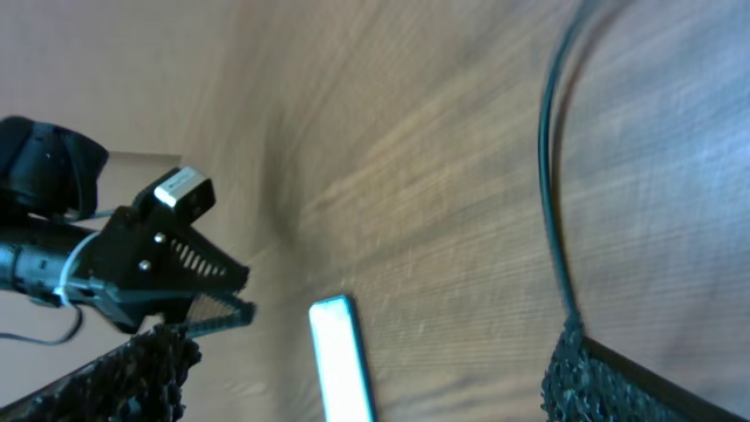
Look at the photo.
How much do the fingers need to go left or right to get in line with the phone at (x=336, y=340)? [cm]
left 3.2
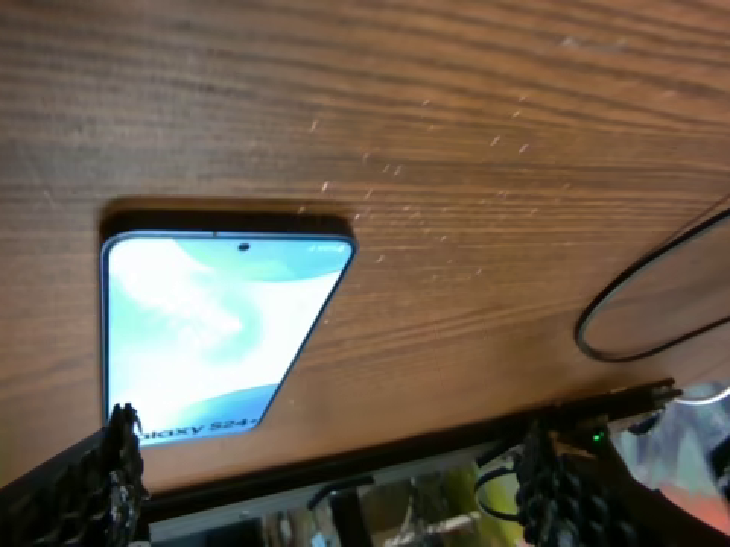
How much do the fingers need to go left or right to get in line with the phone at (x=222, y=280)? [cm]
left 3.5
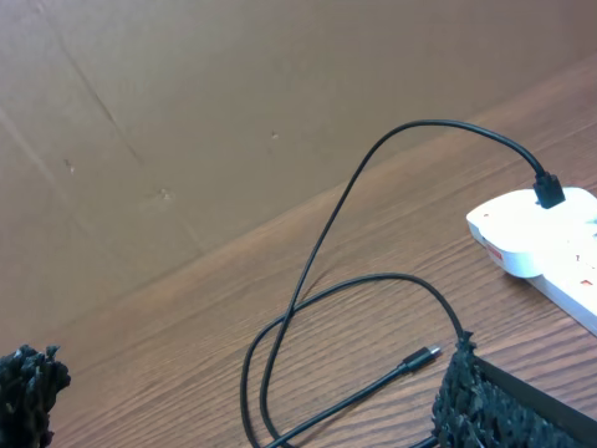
How much do the fingers need to go left or right to get in line with the black plug at (x=549, y=191)? [cm]
right 19.9
